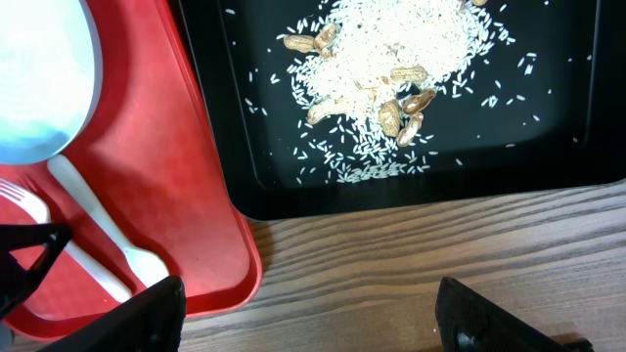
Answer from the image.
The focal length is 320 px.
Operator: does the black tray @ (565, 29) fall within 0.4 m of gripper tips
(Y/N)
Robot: Y
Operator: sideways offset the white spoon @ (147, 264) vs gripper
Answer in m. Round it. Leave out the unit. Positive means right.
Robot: -0.15
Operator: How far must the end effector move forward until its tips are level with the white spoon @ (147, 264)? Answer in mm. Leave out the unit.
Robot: 158
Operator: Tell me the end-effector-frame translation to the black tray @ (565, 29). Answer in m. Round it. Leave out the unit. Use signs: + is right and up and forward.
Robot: 0.17, 0.07, 0.16
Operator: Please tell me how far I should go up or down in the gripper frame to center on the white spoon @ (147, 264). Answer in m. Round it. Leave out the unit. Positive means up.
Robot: -0.12
